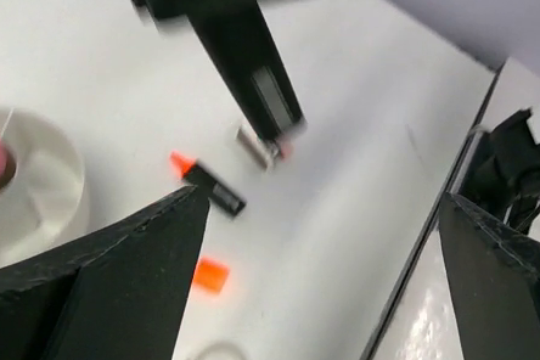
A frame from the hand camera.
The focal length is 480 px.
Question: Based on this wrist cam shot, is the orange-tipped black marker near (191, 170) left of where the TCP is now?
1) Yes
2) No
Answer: 1) Yes

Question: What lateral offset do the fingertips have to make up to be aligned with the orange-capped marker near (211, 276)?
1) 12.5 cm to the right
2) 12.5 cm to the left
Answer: 2) 12.5 cm to the left

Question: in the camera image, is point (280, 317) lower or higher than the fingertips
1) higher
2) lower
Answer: 2) lower

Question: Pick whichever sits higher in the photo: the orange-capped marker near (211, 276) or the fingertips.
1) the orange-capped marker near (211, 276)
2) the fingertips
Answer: 2) the fingertips

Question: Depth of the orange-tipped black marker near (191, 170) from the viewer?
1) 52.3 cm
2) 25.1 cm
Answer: 1) 52.3 cm

